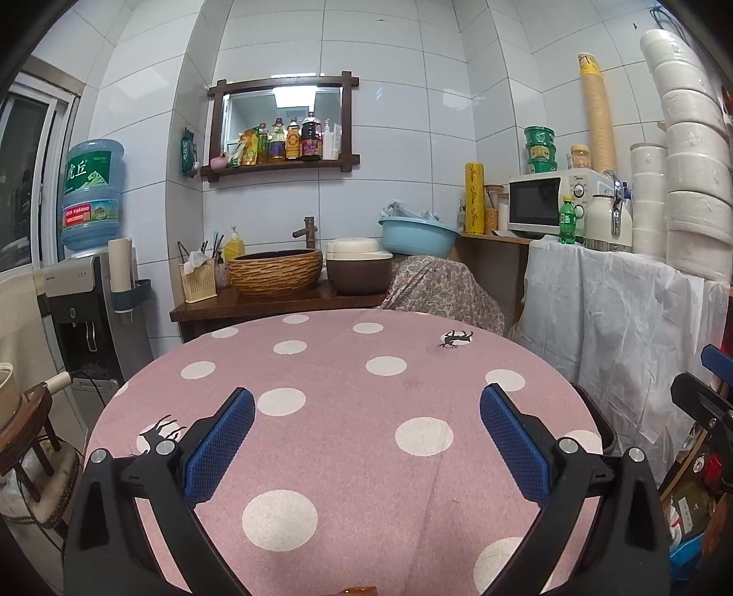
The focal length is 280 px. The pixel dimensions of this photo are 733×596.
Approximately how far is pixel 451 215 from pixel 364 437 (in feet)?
4.569

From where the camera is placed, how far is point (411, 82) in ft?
3.884

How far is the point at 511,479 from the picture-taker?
220mm

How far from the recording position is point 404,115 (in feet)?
4.064

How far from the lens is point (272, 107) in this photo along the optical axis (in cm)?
109.4

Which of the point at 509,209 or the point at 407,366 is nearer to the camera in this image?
the point at 407,366

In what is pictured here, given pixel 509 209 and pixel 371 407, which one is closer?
pixel 371 407

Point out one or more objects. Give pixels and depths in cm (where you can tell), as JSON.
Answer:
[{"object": "sheet-draped shelf", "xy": [618, 312]}, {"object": "pink polka-dot cloth", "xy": [347, 412], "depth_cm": 35.1}, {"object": "water dispenser", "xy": [87, 293]}, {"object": "brown pot", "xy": [360, 271], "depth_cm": 91.9}, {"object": "wicker basin", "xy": [274, 271], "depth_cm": 91.5}, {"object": "blue basin", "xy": [417, 236], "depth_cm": 104.1}]

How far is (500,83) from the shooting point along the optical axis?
98.6 cm

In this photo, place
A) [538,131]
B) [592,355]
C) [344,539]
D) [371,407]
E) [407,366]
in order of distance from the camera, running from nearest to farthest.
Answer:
[344,539] < [371,407] < [407,366] < [592,355] < [538,131]

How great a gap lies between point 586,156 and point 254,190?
1446 millimetres

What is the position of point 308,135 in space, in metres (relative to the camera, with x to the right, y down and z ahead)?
(-0.272, -0.779, 1.087)

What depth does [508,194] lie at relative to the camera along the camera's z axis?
1.080 metres

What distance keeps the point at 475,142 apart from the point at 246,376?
1.639 m

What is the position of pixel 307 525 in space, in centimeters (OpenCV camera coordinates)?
(-5.2, 18.7, 18.5)

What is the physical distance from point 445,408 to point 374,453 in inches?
4.92

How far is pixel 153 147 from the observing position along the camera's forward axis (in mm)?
694

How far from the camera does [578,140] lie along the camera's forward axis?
869 mm
